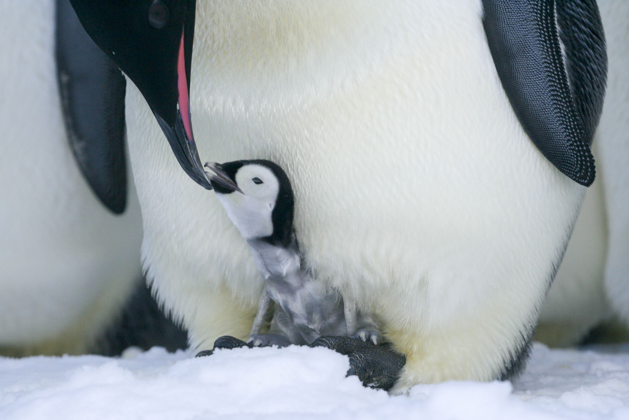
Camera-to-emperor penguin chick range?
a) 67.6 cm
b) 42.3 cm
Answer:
a
